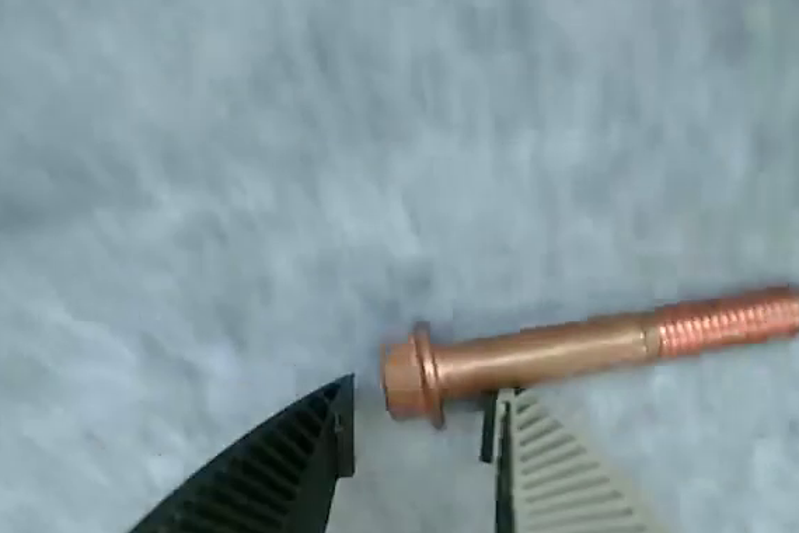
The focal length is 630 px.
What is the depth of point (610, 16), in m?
0.096
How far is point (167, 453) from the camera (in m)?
0.130
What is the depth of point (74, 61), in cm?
9.9
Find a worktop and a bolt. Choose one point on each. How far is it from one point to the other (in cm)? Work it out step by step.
Worktop: pixel (219, 173), depth ≈ 10.6 cm
Bolt: pixel (597, 347), depth ≈ 11.5 cm
Gap in the image plane ≈ 7.2 cm
Depth gap = 11.5 − 10.6 = 0.9 cm
Distance = √(gap in the image plane² + depth gap²) = √(7.2² + 0.9²) = 7.3 cm
